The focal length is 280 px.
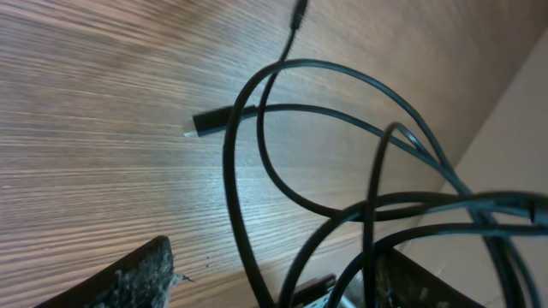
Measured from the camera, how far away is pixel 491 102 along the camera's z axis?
0.636 metres

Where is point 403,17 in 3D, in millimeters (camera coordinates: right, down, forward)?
(134, -143, 287)

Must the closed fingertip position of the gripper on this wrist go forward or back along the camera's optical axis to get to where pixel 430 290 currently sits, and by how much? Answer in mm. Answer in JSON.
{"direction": "back", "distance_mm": 32}

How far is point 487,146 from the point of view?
0.679m

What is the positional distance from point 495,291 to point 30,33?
0.929m

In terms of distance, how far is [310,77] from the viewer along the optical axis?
24.8cm

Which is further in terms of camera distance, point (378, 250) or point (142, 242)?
point (142, 242)

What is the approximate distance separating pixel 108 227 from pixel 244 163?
115mm

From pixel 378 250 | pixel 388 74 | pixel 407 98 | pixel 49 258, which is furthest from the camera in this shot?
pixel 407 98

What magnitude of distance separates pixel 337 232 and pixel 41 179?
0.405 meters

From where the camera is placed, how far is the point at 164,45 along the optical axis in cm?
16.3

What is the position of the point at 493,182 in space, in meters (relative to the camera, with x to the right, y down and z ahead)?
(0.534, 0.068, 0.670)

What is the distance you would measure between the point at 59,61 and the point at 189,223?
0.156 metres

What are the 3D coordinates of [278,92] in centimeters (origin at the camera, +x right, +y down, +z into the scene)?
(0.3, -5.2, 23.4)

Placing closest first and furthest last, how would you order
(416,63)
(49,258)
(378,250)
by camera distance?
(378,250), (49,258), (416,63)

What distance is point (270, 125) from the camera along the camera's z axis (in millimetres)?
246

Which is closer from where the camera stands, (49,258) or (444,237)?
(49,258)

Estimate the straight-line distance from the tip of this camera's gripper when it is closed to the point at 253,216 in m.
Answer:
0.207

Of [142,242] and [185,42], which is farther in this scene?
[142,242]

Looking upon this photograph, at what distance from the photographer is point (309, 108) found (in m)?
0.267

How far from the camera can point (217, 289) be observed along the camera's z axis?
0.326 metres

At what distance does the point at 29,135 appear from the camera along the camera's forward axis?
14.4cm

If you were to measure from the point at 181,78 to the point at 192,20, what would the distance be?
36mm

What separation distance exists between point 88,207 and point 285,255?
27.1cm

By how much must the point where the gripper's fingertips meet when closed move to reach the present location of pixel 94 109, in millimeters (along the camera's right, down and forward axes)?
(-101, -59, 61)

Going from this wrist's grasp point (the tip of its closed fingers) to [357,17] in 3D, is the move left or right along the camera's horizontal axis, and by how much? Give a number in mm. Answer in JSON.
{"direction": "right", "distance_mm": 75}

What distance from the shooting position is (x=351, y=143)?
0.346m
